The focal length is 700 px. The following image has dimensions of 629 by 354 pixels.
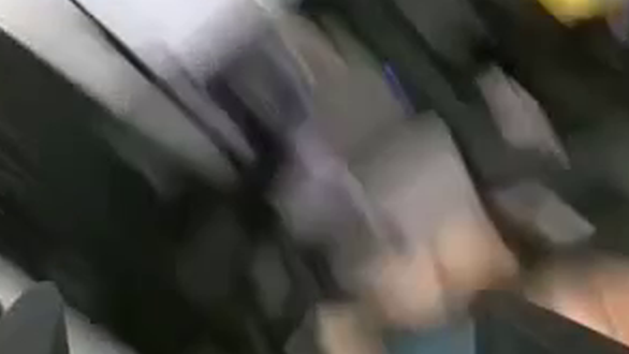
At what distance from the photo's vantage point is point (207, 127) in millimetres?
3308

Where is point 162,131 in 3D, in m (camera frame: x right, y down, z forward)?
(-0.720, -0.211, 3.276)

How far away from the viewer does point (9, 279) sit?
303.2cm

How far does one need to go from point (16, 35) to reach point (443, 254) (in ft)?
9.503

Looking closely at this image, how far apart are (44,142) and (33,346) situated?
105.64 inches

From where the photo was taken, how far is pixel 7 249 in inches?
108.30

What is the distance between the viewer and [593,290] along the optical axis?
2.149 feet

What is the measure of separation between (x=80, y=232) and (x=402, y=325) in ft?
6.853

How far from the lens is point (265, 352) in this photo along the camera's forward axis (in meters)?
0.821

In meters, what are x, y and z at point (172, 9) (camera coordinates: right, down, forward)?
(-0.668, -0.785, 3.279)

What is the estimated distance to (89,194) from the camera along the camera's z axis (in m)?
2.620

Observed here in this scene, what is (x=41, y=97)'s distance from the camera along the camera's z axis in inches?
107.29

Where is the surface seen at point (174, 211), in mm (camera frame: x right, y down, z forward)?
(-528, 131, 2617)

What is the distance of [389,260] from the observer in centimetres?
93.6

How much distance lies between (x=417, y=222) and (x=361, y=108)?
0.359 metres

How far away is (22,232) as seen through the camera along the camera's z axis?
2.746 m
